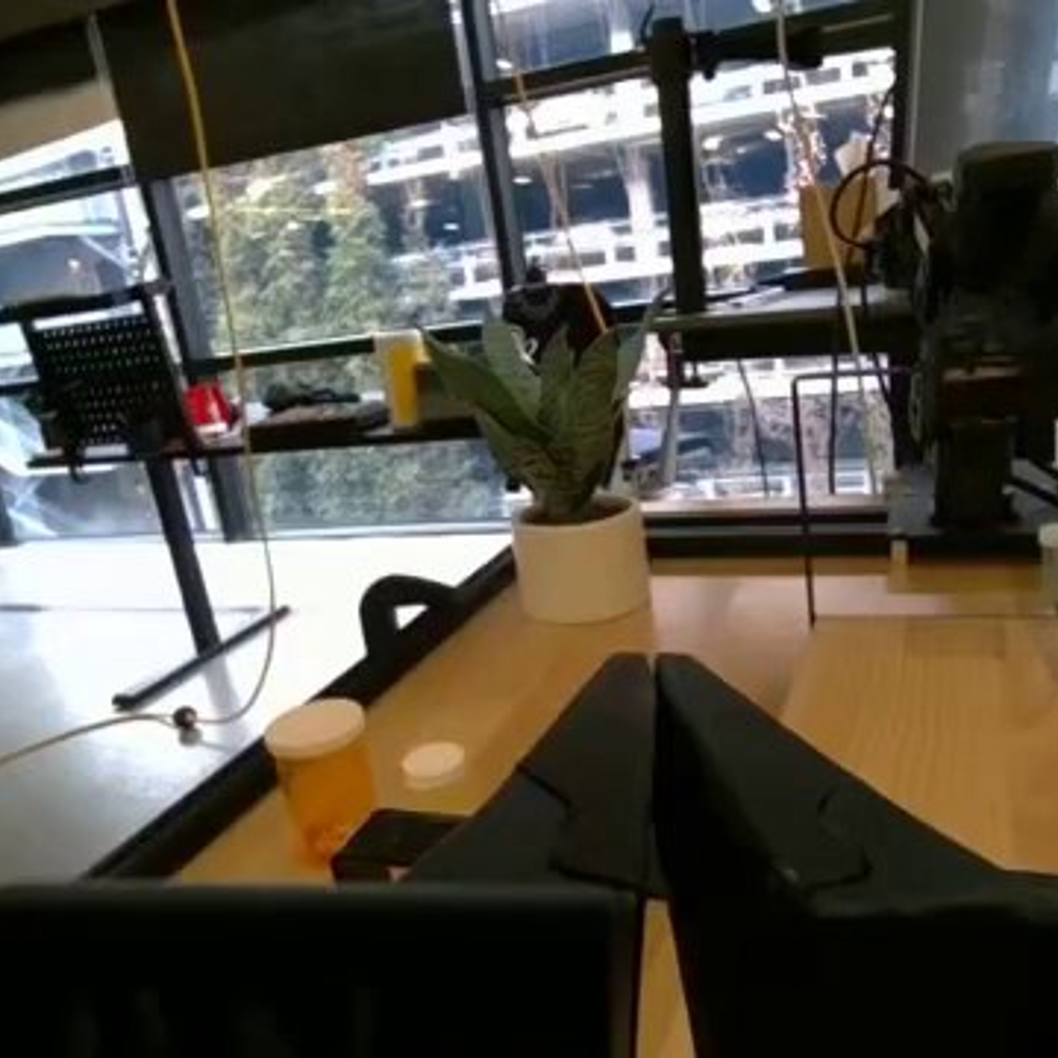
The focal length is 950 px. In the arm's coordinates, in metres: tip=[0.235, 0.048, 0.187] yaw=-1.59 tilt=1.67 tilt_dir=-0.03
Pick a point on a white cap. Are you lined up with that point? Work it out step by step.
White cap: pixel (318, 724)
Where the gripper would land if lowered straight down: below the picture
Offset right in the picture ≈ -0.140 m
Offset up in the picture ≈ 0.299 m
Picture right, in the arm's axes = (cos(yaw), sin(yaw)) = (cos(-1.59), sin(-1.59)) = (-0.019, -1.000)
Picture up, in the arm's axes = (-sin(yaw), cos(yaw)) = (1.000, -0.019)
Move = offset right · picture right + offset up · picture up = -0.140 · (-0.019, -1.000) + 0.299 · (1.000, -0.019) = (0.302, 0.134) m
Goal = tip + move = (0.235, 0.048) + (0.302, 0.134) = (0.537, 0.182) m
Distance to move = √(0.302² + 0.134²) = 0.330 m
Lined up (within 0.02 m)? 0.330 ≥ 0.02, so no
